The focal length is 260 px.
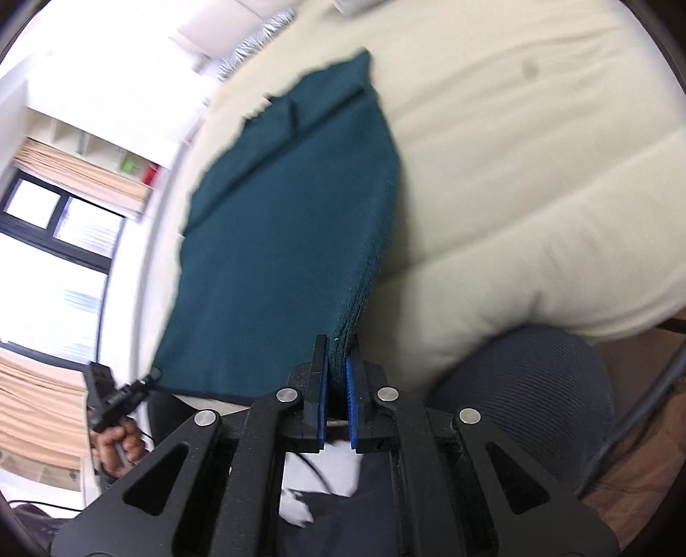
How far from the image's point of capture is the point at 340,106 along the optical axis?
301 millimetres

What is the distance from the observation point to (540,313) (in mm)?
149

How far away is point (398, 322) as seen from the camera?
0.686 feet

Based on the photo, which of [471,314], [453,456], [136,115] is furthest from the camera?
[136,115]

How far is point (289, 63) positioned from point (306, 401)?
0.753 metres

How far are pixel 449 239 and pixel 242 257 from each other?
25.4 centimetres

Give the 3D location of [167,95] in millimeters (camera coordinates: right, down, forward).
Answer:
(-1356, -1463, 1443)

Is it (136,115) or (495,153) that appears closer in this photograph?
(495,153)

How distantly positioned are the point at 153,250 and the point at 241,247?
1.423m

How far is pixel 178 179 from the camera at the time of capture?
1.578m

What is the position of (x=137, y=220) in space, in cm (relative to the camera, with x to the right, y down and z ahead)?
(-188.2, -54.2, 197.8)

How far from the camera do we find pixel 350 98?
0.296m

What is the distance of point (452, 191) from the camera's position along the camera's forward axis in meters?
0.202

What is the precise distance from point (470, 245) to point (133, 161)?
266.3cm

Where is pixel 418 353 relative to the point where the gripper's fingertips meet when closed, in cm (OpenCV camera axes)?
(6.4, 2.3, 6.6)

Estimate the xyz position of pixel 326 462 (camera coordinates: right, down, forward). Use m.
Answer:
(-0.011, 0.230, 0.272)

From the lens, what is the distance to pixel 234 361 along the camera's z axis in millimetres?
284

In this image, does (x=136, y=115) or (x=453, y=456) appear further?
(x=136, y=115)

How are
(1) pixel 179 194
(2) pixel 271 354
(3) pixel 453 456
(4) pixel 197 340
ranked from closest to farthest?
(3) pixel 453 456
(2) pixel 271 354
(4) pixel 197 340
(1) pixel 179 194

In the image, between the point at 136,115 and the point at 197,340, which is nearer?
the point at 197,340

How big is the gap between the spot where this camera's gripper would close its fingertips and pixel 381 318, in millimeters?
97

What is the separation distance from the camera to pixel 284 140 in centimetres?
34.3

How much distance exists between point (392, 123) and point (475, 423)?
288 millimetres

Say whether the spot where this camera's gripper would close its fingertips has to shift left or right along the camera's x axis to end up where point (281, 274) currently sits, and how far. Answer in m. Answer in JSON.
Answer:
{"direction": "left", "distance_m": 0.058}

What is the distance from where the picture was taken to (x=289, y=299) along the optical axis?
0.264 metres

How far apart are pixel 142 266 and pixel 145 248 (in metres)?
0.128

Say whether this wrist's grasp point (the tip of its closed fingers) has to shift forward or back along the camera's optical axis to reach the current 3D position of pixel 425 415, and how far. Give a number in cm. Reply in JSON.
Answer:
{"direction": "back", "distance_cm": 6.3}
